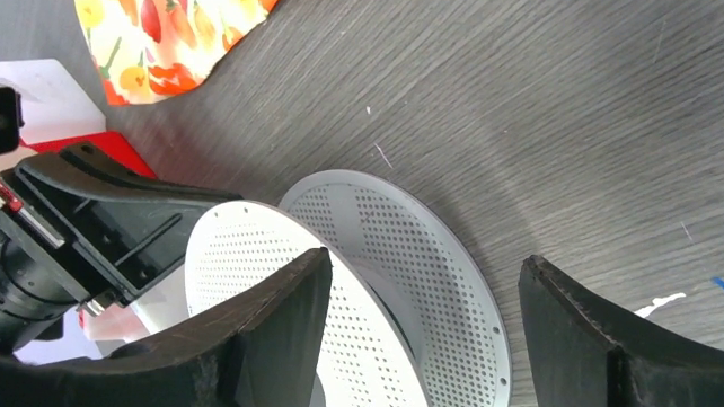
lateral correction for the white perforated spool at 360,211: left
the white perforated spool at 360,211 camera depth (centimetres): 29
